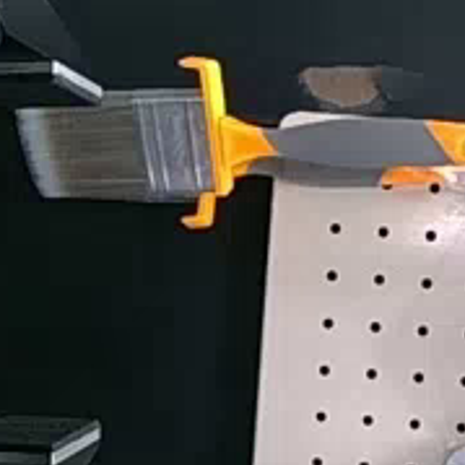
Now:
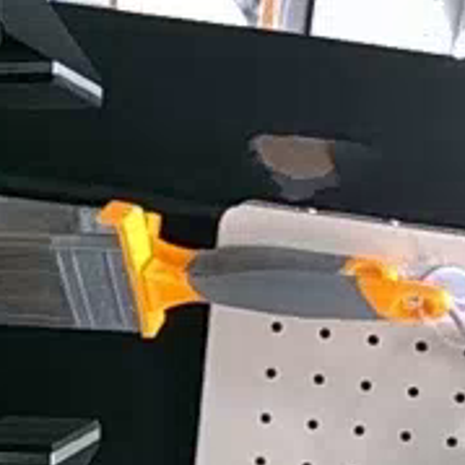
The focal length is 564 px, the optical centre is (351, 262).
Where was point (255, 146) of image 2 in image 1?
[304, 79]
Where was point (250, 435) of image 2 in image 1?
[313, 342]
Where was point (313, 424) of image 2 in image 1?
[375, 327]
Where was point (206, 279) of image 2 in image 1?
[278, 134]
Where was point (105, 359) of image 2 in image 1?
[166, 285]
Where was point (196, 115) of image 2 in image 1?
[247, 54]
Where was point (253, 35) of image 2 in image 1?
out of view
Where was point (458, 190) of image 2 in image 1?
out of view
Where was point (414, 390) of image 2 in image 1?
out of view
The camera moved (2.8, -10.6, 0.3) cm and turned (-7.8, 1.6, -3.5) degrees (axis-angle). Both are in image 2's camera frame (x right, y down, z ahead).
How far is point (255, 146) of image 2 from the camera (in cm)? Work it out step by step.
Same point in image 1: (304, 79)
Lens distortion: small
With the camera's turn undone = (304, 79) rotated by (7.8, -1.6, 3.5) degrees = (299, -14)
Shift in y = -14 - 146 = -160 px
Pixels from centre = -14 - 262 = -276 px
Depth = (focal length * move down - pixels from centre * move ahead) / shift = (564 * (-10.6) - (-276) * 0.3) / (-160) = (-5978.4 - (-82.8)) / (-160) = -5895.6 / (-160) = 36.8 cm
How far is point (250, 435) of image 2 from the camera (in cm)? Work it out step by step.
Same point in image 1: (313, 342)
Lens distortion: small
With the camera's turn undone = (313, 342) rotated by (7.8, -1.6, 3.5) degrees = (295, 262)
Shift in y = 262 - 435 = -173 px
Pixels from centre = 262 - 262 = 0 px
Depth = (focal length * move down - pixels from centre * move ahead) / shift = (564 * (-10.6) - 0 * 0.3) / (-173) = (-5978.4 - 0) / (-173) = -5978.4 / (-173) = 34.6 cm
